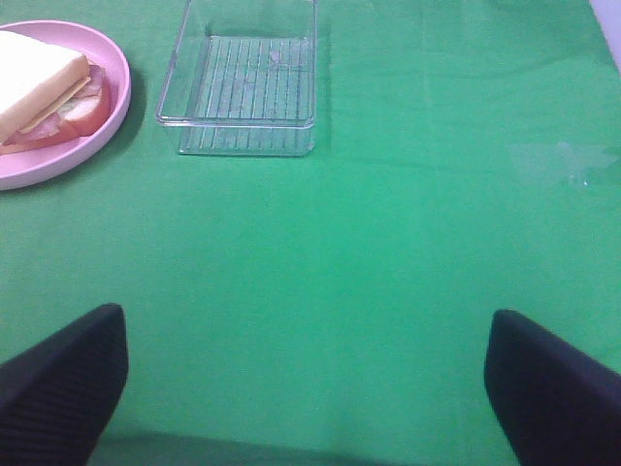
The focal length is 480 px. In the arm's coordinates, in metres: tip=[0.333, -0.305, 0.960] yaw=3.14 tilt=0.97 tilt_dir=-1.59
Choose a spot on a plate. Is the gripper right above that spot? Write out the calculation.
Plate: pixel (29, 167)
Where the gripper would land: below the picture
Error right in the picture ~ -0.226 m
Error up in the picture ~ 0.230 m
Picture right, in the arm's axes = (cos(yaw), sin(yaw)) = (cos(3.14), sin(3.14)) = (-1.000, 0.002)
Picture up, in the arm's axes = (-sin(yaw), cos(yaw)) = (-0.002, -1.000)
Move = error right * picture right + error up * picture up = -0.226 * (-1.000, 0.002) + 0.230 * (-0.002, -1.000) = (0.226, -0.230) m
Target = tip + move = (0.333, -0.305) + (0.226, -0.230) = (0.559, -0.535) m
Length of the move = sqrt(0.226**2 + (-0.230)**2) = 0.322 m
Lined up (within 0.02 m)? 0.322 >= 0.02, so no
